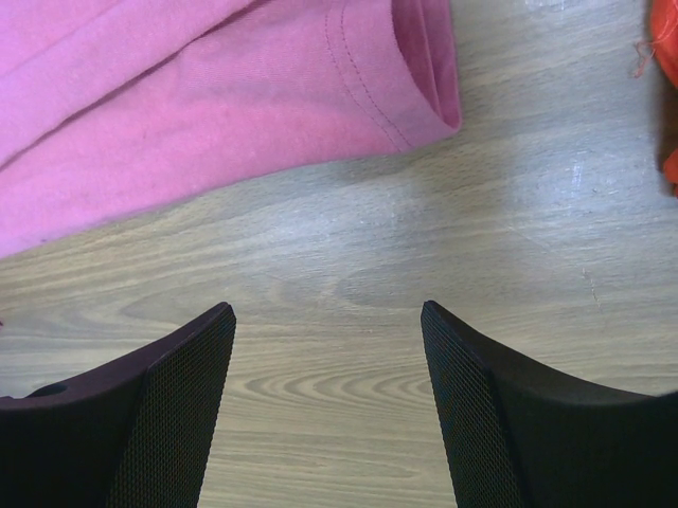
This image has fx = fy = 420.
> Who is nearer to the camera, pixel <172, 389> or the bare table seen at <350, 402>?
pixel <172, 389>
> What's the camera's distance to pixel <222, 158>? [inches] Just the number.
8.0
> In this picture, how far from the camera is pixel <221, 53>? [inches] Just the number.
7.1
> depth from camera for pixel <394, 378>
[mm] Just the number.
241
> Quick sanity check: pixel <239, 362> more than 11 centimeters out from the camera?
Yes
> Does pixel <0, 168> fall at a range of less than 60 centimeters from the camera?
Yes
